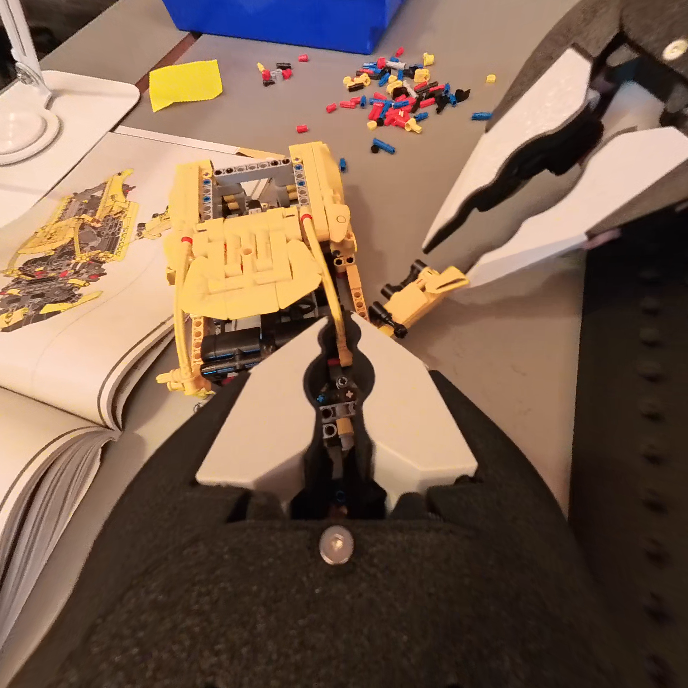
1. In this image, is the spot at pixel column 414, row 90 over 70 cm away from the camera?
No.
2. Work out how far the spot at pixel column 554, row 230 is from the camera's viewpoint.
Around 13.5 cm.
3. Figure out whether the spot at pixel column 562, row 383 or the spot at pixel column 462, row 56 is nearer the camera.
The spot at pixel column 562, row 383.
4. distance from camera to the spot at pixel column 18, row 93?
Around 32.6 cm.
